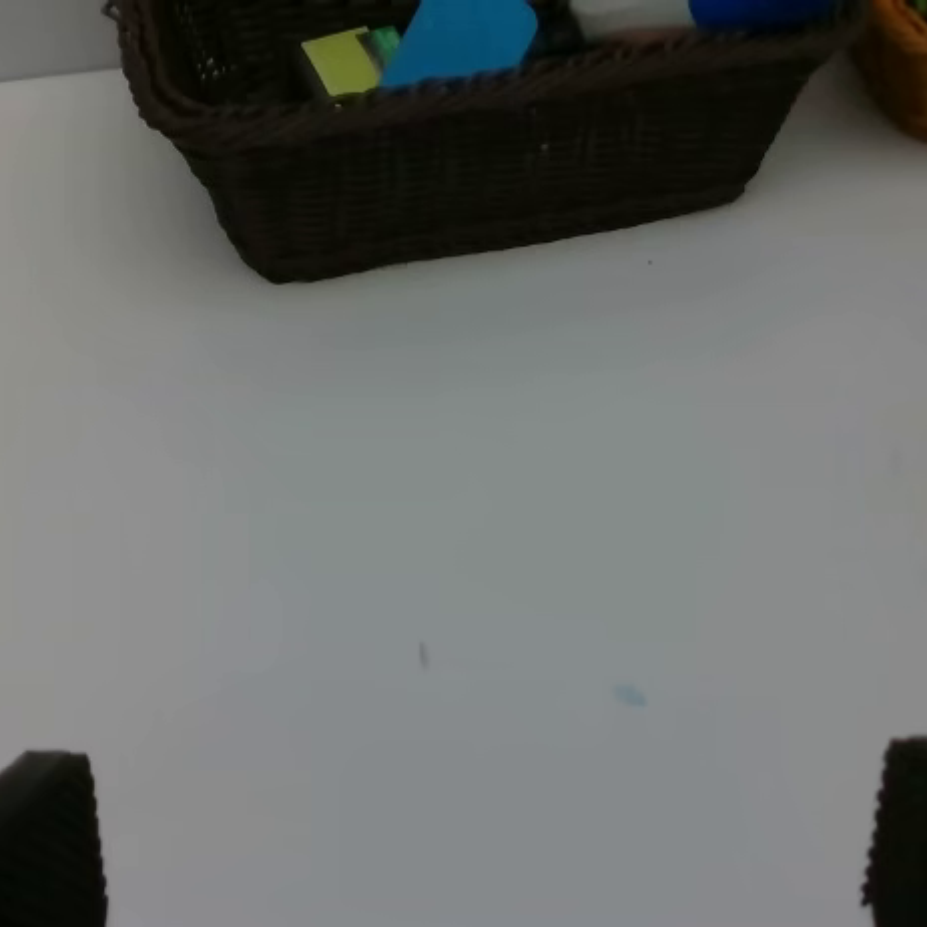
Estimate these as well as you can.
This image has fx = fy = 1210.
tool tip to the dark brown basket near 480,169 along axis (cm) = 39.9
